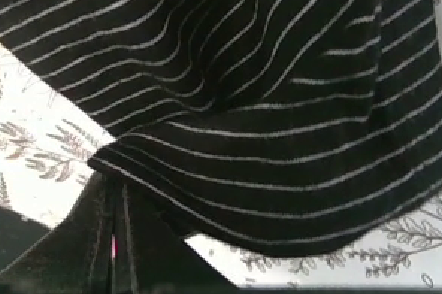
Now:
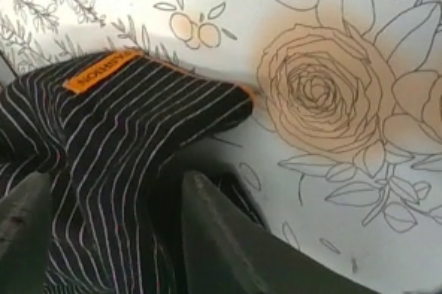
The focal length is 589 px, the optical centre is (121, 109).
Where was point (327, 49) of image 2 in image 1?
out of view
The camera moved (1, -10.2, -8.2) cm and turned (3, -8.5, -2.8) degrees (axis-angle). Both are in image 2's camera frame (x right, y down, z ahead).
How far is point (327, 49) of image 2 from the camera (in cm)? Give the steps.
In image 1: out of view, so can't triangulate
Estimated depth ~ 15.6 cm
